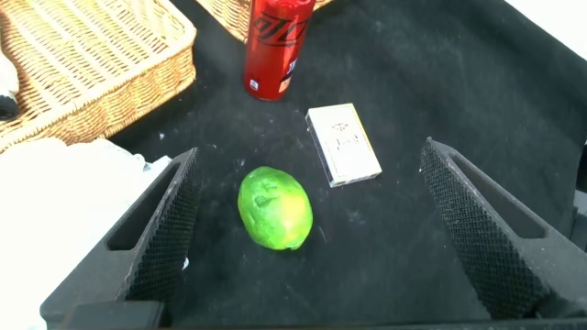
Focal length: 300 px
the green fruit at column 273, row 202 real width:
7.1 cm.
